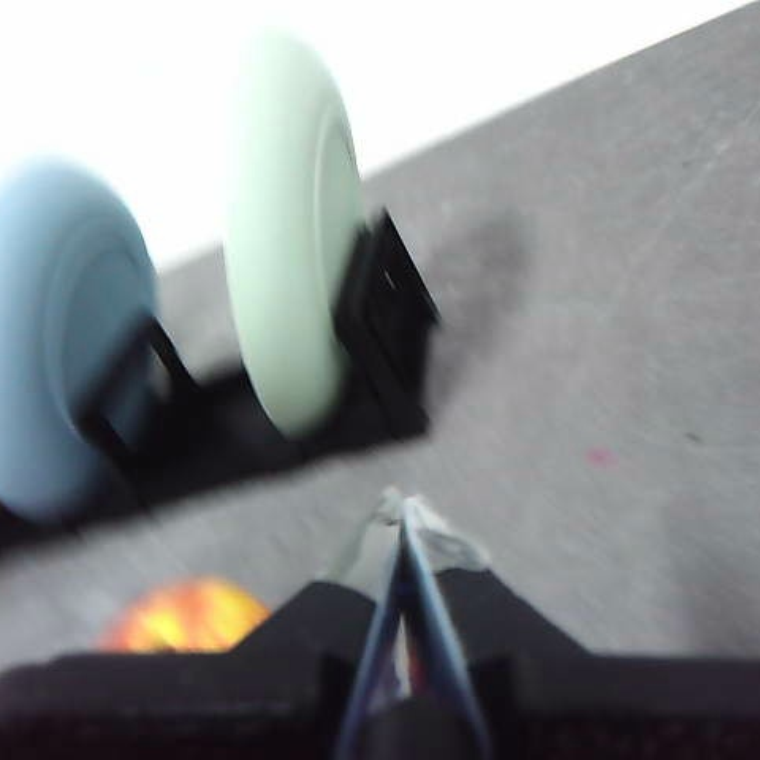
Q1. fingertips to the light blue plate at 51,284, forward component along the approach axis only? Report lengths in millimeters. Use a full sentence.
A1. Along the tool axis, the light blue plate at 51,284 sits beyond the tool tip by 233 millimetres.

Q2. If you want to line up with the light blue plate at 51,284, is it a left or a right move? Use a full sentence.
A2. Aligning the TCP with the light blue plate at 51,284 requires a shift to the left.

